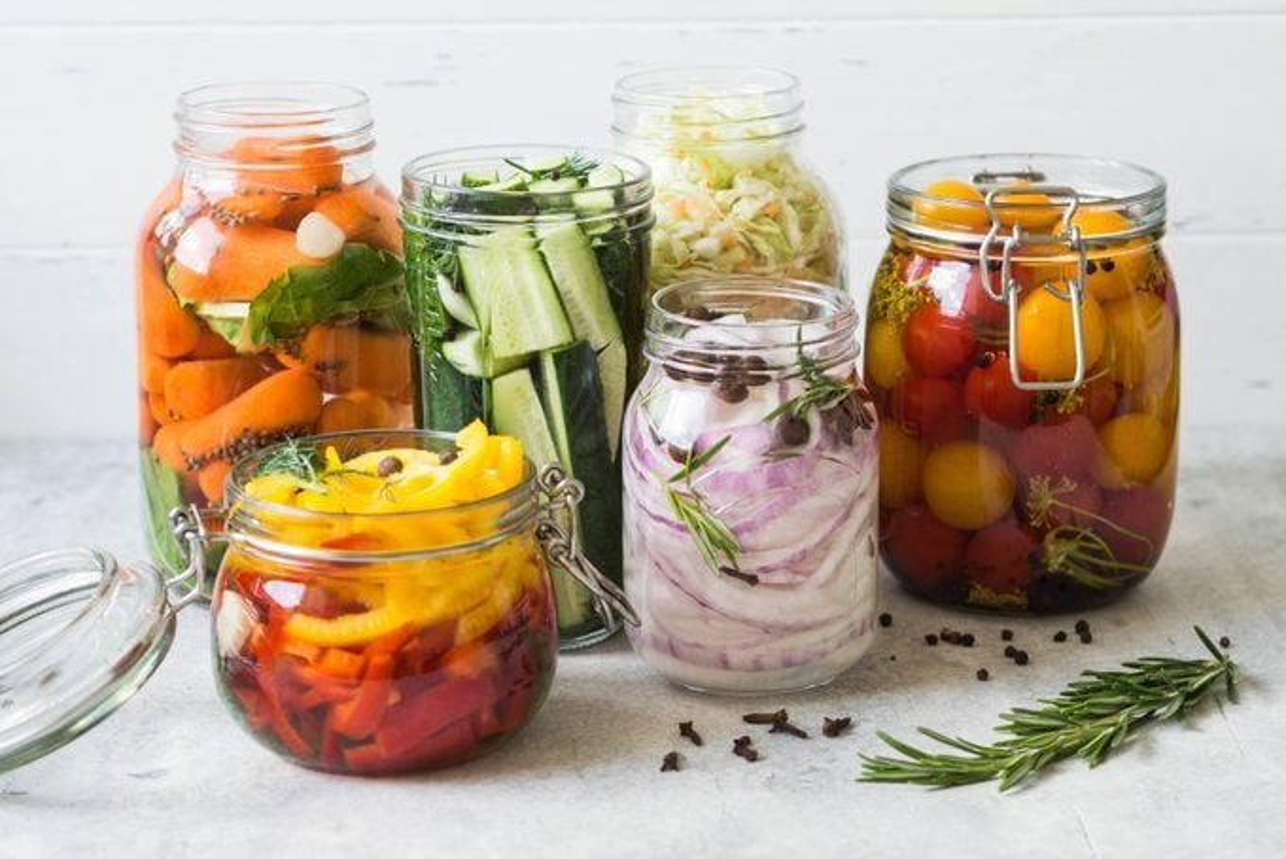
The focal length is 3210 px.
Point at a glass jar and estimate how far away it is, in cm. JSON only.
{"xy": [263, 288], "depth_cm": 105.7}
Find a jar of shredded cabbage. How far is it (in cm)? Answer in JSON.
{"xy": [729, 175], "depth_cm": 108.3}
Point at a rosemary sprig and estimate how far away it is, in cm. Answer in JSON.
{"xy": [1065, 725], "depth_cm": 100.2}
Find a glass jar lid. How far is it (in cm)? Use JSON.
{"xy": [1024, 195], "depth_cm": 107.3}
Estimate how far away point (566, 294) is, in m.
1.04
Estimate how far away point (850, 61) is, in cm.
126.8
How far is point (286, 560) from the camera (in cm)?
96.6
